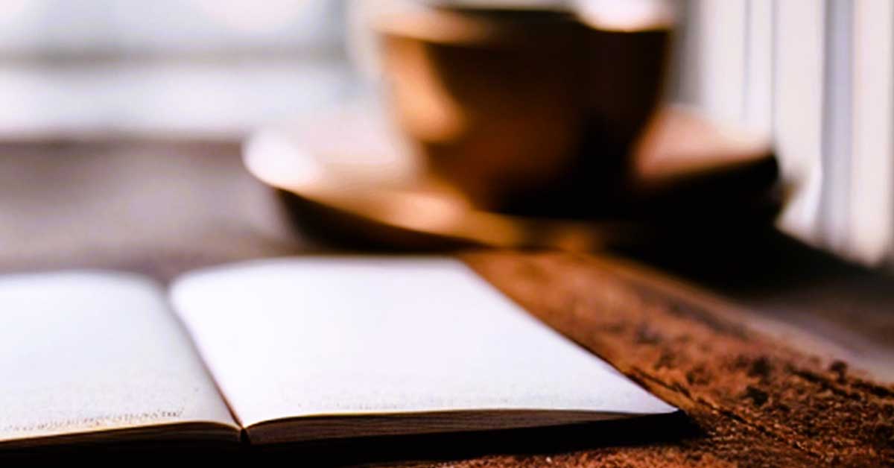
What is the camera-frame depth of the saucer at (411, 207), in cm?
84.3
